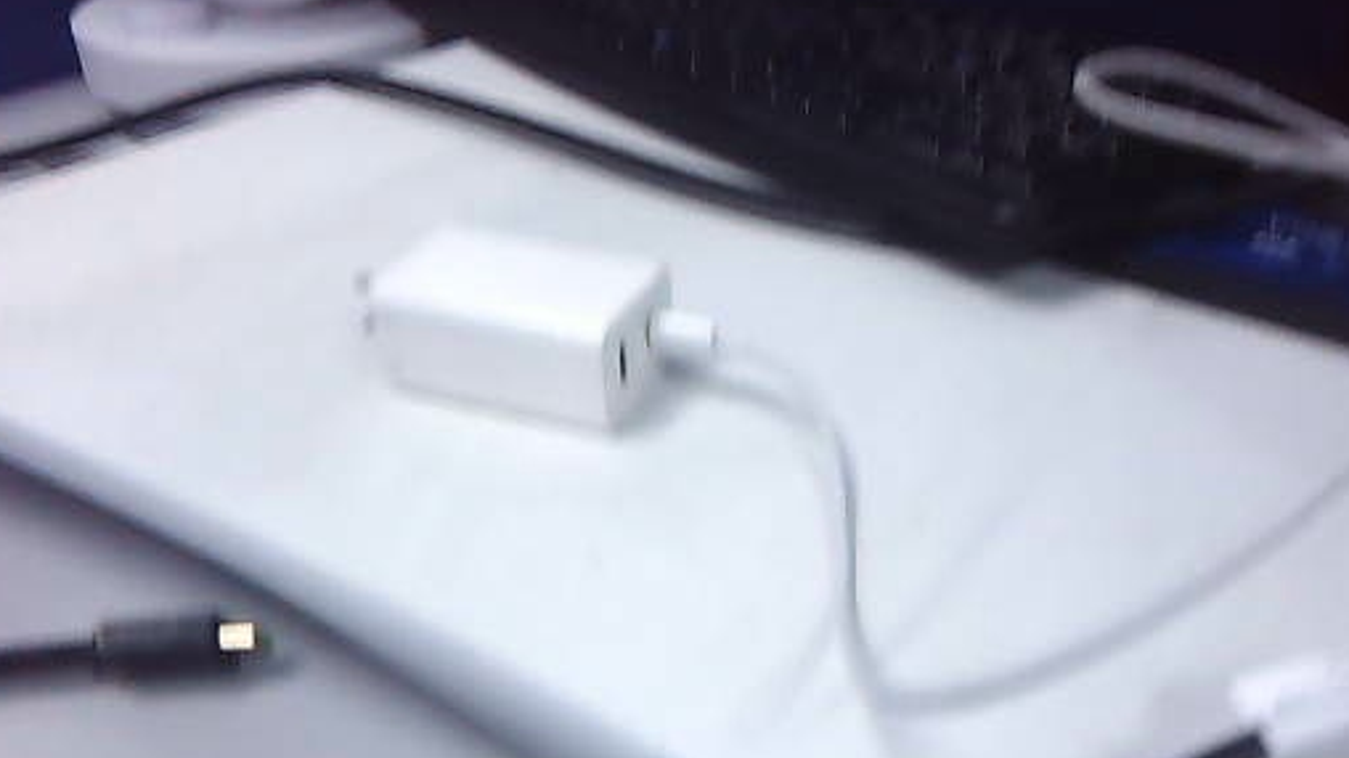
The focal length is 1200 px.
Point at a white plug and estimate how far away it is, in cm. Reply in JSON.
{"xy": [491, 319], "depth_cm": 30.8}
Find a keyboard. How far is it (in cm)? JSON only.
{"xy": [931, 120], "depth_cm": 41.0}
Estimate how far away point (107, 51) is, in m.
0.590
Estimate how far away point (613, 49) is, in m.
0.494
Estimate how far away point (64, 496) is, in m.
0.378
